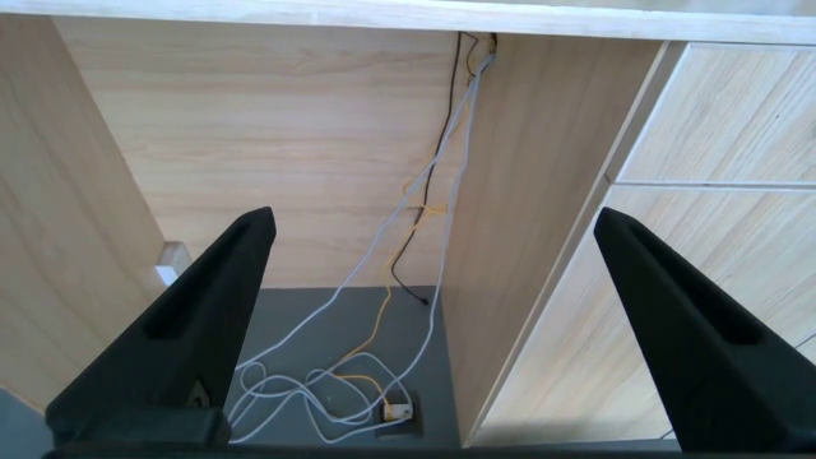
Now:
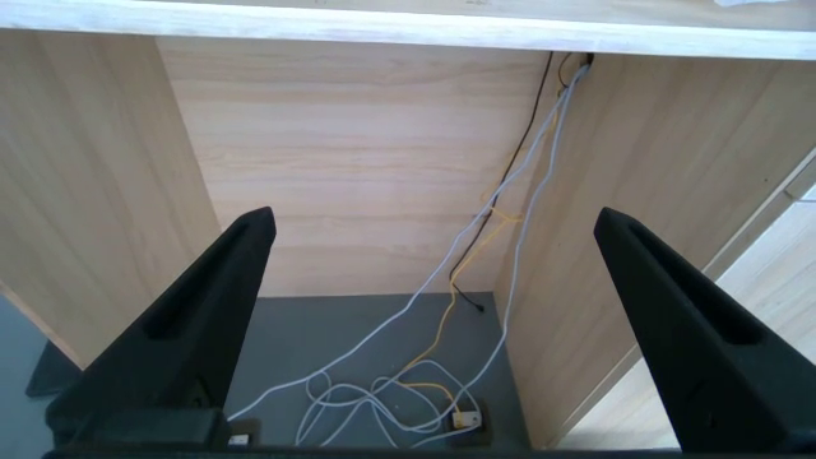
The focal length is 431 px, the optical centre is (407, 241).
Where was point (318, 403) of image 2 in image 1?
[249, 394]
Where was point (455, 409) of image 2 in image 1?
[384, 402]
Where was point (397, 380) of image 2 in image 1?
[331, 372]
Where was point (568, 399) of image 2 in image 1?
[481, 392]
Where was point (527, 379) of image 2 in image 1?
[458, 372]
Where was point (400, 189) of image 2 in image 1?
[329, 181]
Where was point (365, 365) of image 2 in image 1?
[302, 356]
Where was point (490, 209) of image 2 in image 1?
[421, 201]
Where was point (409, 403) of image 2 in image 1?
[341, 395]
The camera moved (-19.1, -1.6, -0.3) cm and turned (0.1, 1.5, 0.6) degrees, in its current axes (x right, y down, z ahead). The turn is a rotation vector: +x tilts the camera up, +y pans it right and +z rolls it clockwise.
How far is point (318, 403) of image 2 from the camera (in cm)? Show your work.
Same point in image 1: (249, 394)
Lens distortion: small
Without the rotation = (249, 394) rotated by (-0.1, -1.5, -0.6) degrees = (238, 398)
Parallax in x = 238 − 318 = -80 px
Pixels from centre = 238 − 407 = -169 px
Depth = (focal length × move right − pixels from centre × move ahead) ÷ parallax = (431 × (-19.1) − (-169) × (-0.3)) ÷ (-80) = (-8232.1 − 50.7) ÷ (-80) = -8282.8 ÷ (-80) = 103.5 cm
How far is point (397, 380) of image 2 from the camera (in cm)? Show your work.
Same point in image 1: (331, 372)
Lens distortion: small
Without the rotation = (331, 372) rotated by (-0.1, -1.5, -0.6) degrees = (321, 374)
Parallax in x = 321 − 397 = -76 px
Pixels from centre = 321 − 407 = -86 px
Depth = (focal length × move right − pixels from centre × move ahead) ÷ parallax = (431 × (-19.1) − (-86) × (-0.3)) ÷ (-76) = (-8232.1 − 25.8) ÷ (-76) = -8257.9 ÷ (-76) = 108.7 cm
